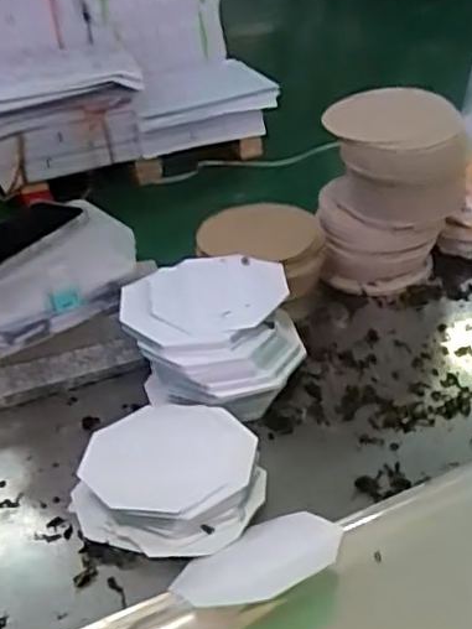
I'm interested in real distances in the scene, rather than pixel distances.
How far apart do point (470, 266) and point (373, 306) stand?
0.154m

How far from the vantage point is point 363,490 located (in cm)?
65.9

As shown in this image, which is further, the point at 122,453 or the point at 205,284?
the point at 205,284

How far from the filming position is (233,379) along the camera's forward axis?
28.09 inches

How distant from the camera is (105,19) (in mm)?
2736

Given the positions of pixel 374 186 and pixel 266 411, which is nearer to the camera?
pixel 266 411

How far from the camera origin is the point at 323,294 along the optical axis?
36.57 inches

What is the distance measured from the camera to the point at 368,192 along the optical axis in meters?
0.907

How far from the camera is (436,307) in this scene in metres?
0.913

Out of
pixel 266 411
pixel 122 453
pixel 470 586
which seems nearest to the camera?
pixel 470 586

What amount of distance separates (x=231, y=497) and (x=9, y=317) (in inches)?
11.40

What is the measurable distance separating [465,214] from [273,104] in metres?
1.924

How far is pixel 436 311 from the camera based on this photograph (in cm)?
90.6

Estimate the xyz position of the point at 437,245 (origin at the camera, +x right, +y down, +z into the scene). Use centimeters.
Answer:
(27.2, -8.8, 100.4)

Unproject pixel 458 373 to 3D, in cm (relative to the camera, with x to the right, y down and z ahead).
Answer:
(24.7, 6.5, 79.9)

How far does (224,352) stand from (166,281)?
0.132 m

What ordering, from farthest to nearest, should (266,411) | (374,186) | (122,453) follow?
1. (374,186)
2. (266,411)
3. (122,453)

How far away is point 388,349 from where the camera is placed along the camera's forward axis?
0.852 meters

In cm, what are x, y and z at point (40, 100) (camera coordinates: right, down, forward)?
(-63.0, -66.9, 267.0)

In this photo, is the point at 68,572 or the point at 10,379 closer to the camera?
the point at 68,572

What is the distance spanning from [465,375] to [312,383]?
0.168 metres

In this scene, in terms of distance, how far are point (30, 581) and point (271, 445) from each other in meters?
0.265

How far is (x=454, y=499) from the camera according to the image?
0.589 metres
